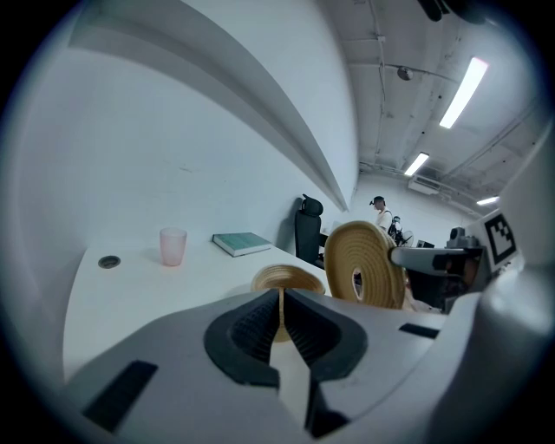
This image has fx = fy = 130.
1. i need the depth for the disc at pixel (x=363, y=263)
1) 92 millimetres
2) 195 millimetres
2
2. What is the depth value of point (x=345, y=195)?
1) 1697 millimetres
2) 2575 millimetres
3) 5924 millimetres
4) 3905 millimetres
2
3. What's the length of the vector from the disc at pixel (x=363, y=263) to point (x=218, y=114)?
1) 1127 millimetres
2) 668 millimetres
2
4. Which one is farther, camera-wise: point (x=389, y=192) or point (x=218, y=114)?
1) point (x=218, y=114)
2) point (x=389, y=192)
2
5. What's the length of the vector from point (x=389, y=192) to point (x=345, y=195)?
1) 2875 millimetres
2) 804 millimetres
3) 1520 millimetres
1
6. Point (x=344, y=133) or point (x=169, y=159), farther from camera?
1) point (x=169, y=159)
2) point (x=344, y=133)
2
